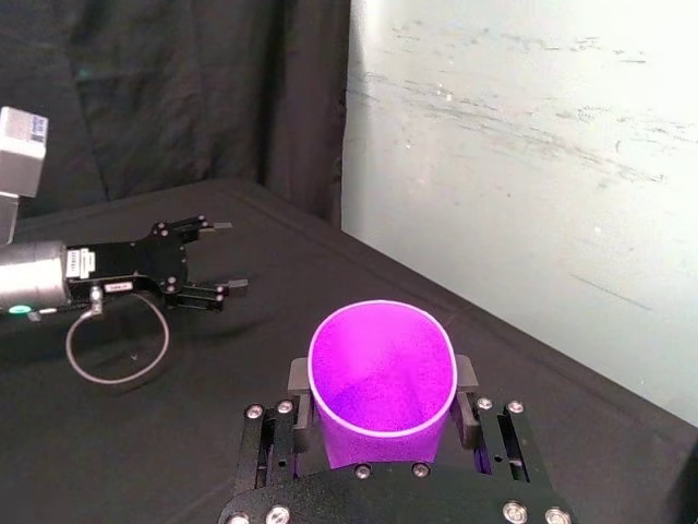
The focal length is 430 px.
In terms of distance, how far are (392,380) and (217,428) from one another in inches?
9.29

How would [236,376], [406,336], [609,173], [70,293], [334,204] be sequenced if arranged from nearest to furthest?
[406,336] < [70,293] < [236,376] < [609,173] < [334,204]

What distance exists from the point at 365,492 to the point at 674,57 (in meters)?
0.653

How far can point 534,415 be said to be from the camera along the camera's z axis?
405 millimetres

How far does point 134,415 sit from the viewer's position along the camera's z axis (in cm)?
38.0

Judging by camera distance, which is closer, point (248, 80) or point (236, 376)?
point (236, 376)

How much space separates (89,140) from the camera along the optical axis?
692mm

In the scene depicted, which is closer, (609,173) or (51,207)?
(609,173)

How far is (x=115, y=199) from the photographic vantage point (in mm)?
760

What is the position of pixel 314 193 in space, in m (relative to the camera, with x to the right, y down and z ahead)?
(-0.082, -0.158, 0.906)

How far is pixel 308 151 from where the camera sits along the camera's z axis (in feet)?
2.866

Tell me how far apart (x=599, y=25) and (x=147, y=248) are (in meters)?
0.632

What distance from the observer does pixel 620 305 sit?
66.8 centimetres

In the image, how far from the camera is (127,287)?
0.382 metres

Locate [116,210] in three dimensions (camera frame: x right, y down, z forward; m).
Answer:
(-0.404, -0.100, 0.728)

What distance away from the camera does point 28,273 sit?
1.120ft

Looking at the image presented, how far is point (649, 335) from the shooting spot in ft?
2.130

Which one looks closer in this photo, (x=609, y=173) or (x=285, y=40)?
(x=609, y=173)

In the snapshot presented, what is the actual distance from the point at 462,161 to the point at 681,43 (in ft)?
1.164

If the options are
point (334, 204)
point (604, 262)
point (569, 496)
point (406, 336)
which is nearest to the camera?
point (406, 336)

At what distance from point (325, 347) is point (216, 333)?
13.03 inches

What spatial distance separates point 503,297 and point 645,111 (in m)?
0.389

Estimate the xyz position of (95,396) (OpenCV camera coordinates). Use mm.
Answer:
(-239, 119, 395)
